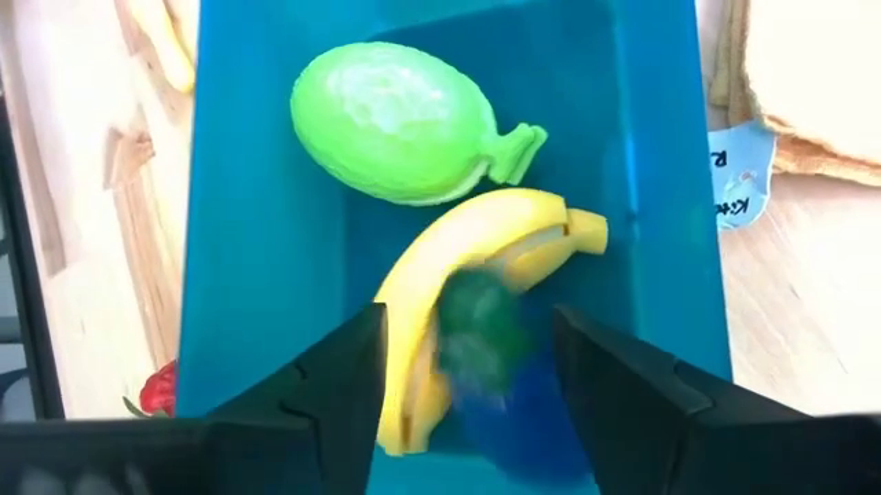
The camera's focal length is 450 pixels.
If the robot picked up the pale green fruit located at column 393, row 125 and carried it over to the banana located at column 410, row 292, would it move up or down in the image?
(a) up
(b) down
b
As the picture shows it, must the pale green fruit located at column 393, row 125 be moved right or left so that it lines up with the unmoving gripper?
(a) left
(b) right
b
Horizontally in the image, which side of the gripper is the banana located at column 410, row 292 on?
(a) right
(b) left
b
